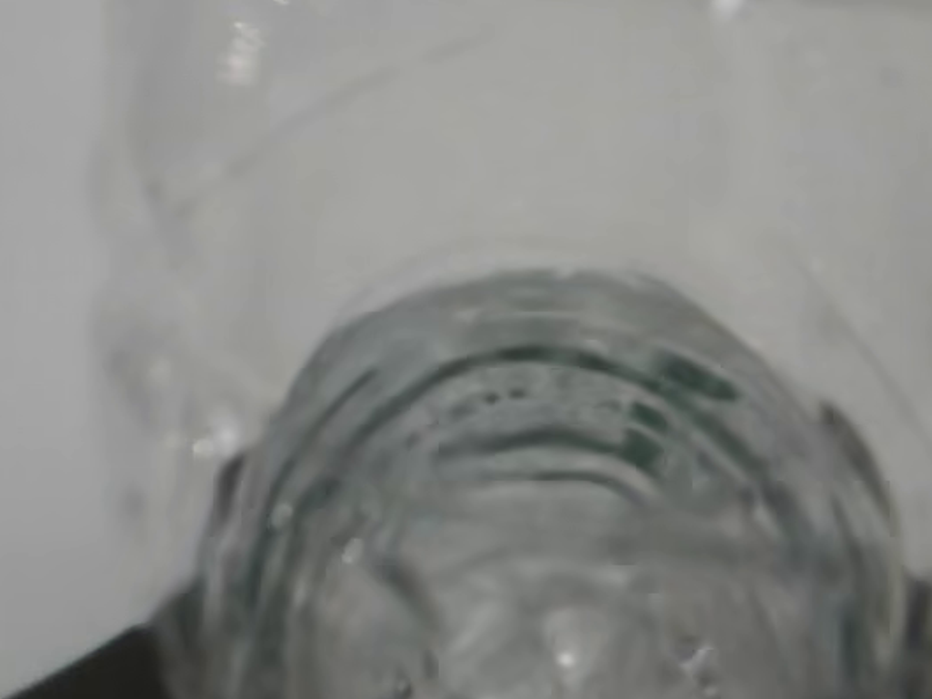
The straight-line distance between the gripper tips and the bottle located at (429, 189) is 169mm.
